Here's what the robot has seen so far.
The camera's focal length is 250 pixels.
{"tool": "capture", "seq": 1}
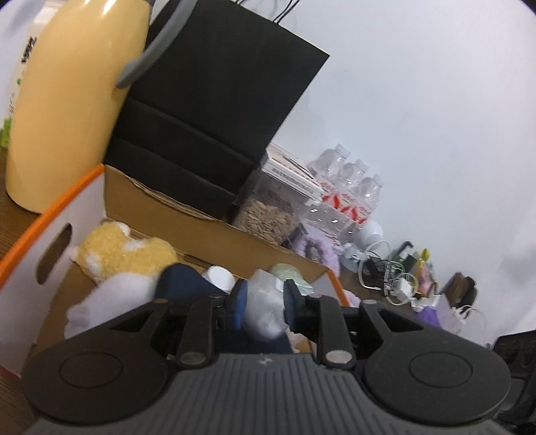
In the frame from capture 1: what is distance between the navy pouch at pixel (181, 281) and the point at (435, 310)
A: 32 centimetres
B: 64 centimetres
B
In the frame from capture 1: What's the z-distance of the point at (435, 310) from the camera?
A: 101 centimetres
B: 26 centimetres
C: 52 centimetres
C
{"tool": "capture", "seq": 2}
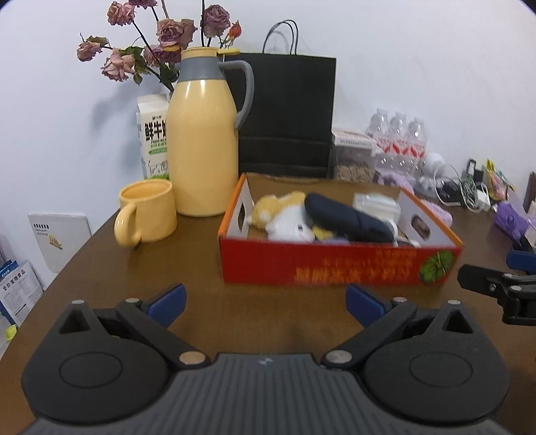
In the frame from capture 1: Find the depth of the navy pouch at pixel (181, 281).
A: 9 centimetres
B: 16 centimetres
B
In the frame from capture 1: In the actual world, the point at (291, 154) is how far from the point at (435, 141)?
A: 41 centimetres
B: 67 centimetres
A
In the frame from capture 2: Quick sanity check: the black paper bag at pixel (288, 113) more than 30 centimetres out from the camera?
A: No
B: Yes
B
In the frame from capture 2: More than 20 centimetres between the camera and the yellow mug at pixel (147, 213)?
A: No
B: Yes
B
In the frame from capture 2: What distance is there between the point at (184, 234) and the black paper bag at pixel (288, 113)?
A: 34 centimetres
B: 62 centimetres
A
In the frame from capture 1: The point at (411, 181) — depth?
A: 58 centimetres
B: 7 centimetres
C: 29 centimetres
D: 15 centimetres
A
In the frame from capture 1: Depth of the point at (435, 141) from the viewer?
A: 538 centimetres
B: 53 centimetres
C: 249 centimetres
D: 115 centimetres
B
